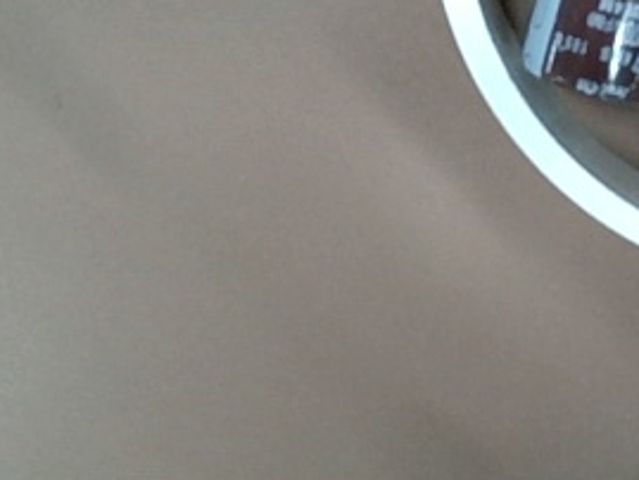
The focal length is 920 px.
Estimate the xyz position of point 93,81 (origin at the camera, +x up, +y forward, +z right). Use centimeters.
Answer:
(4.1, 24.3, -5.6)

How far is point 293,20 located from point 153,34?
0.04m

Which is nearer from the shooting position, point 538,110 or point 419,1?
point 538,110

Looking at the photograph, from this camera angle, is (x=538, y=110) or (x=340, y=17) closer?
(x=538, y=110)

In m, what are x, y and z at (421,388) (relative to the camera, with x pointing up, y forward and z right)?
(-0.039, 0.242, 0.027)

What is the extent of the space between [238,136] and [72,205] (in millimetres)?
55

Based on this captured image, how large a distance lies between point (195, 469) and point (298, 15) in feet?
0.45

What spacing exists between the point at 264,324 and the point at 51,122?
3.02 inches

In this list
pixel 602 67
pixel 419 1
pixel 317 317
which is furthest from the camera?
pixel 317 317

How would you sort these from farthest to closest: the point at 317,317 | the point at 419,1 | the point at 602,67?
the point at 317,317, the point at 419,1, the point at 602,67

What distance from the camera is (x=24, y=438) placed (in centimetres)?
29.7

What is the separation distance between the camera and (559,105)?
7.78 inches

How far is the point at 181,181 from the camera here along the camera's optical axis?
24.5cm

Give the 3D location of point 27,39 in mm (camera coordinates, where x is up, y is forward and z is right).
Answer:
(52, 245, -73)

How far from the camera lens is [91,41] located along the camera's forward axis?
0.784ft

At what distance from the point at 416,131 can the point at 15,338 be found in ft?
0.46

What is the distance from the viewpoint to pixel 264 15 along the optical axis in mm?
220

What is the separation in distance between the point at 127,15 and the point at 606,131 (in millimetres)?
120

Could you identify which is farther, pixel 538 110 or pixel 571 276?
pixel 571 276

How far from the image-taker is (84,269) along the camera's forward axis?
0.871ft

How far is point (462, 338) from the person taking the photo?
9.15 inches

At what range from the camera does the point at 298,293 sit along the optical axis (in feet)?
0.80

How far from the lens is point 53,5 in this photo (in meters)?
0.24
